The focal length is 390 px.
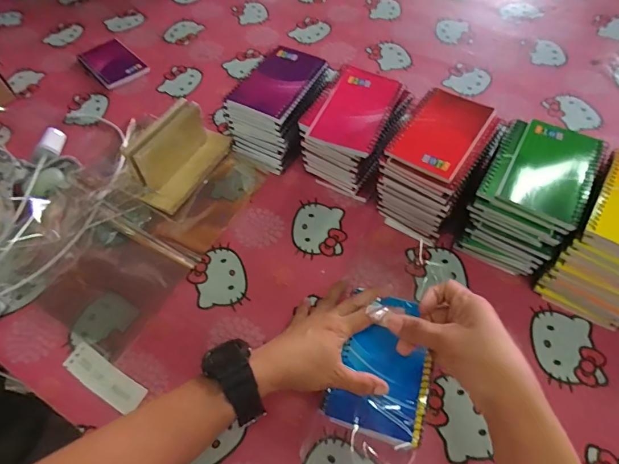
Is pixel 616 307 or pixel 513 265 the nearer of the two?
pixel 616 307

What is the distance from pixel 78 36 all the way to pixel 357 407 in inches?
34.86

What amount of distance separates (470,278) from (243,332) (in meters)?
0.285

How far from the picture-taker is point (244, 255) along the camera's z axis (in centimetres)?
51.6

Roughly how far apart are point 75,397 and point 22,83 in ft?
2.042

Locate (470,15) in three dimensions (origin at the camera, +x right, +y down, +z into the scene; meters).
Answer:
(0.320, -0.430, 0.772)

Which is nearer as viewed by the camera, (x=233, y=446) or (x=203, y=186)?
(x=233, y=446)

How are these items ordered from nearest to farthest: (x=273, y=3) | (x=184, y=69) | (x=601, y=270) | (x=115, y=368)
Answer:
(x=601, y=270) → (x=115, y=368) → (x=184, y=69) → (x=273, y=3)

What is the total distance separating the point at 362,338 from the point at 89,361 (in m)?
0.318

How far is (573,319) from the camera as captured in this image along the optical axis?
449 millimetres

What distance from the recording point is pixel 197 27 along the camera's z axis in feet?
2.639

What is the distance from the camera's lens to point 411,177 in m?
0.445

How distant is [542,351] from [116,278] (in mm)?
522

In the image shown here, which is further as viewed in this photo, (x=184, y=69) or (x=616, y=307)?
(x=184, y=69)

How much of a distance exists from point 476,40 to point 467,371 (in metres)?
0.673

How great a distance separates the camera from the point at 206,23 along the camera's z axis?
808mm

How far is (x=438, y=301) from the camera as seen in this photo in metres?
0.340

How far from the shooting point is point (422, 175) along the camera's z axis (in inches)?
17.25

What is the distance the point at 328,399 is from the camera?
0.372 meters

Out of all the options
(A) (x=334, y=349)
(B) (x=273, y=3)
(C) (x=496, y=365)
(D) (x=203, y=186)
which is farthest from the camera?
(B) (x=273, y=3)

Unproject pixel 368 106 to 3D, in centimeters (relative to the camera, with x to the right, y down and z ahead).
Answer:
(7.5, -15.9, 49.3)

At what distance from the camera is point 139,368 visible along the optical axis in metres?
0.443

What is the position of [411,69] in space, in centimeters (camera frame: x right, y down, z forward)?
(18.3, -29.3, 70.0)
